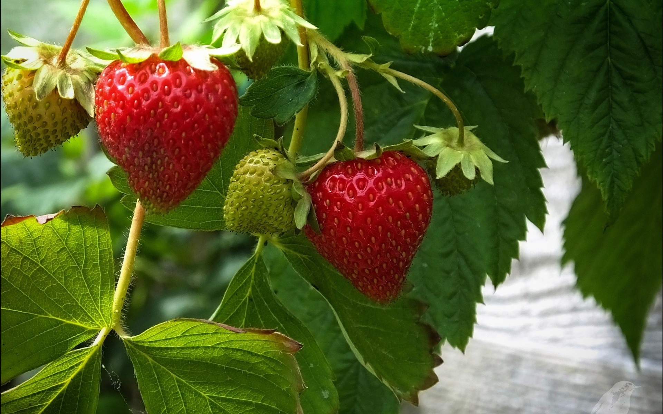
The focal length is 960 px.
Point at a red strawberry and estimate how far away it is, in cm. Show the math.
Pixel: (165, 124)
Opposite edges: (162, 59), (165, 210)
Size in pixels = sqrt((165 - 162)**2 + (210 - 59)**2) = 151 px
Actual size ~ 3.4 cm
Distance from the camera = focal length * actual size / size in pixels = 960 * 3.4 / 151 = 21.6 cm
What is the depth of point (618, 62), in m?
0.263
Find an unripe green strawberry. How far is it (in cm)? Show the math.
Pixel: (259, 196)
Opposite edges: (259, 234), (260, 149)
Size in pixels = sqrt((260 - 259)**2 + (234 - 149)**2) = 85 px
Actual size ~ 2.0 cm
Distance from the camera = focal length * actual size / size in pixels = 960 * 2.0 / 85 = 22.6 cm
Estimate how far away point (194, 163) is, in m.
0.219
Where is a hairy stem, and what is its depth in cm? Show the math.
Pixel: (127, 265)
Opposite edges: (114, 328), (139, 200)
Size in pixels = sqrt((139 - 114)**2 + (328 - 200)**2) = 130 px
Actual size ~ 3.3 cm
Distance from the camera = focal length * actual size / size in pixels = 960 * 3.3 / 130 = 24.4 cm
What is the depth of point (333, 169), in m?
0.230
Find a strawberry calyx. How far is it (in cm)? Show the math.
Pixel: (168, 53)
Opposite edges: (87, 51), (236, 51)
Size in pixels = 236 - 87 = 149 px
Actual size ~ 3.3 cm
Distance from the camera = focal length * actual size / size in pixels = 960 * 3.3 / 149 = 21.3 cm
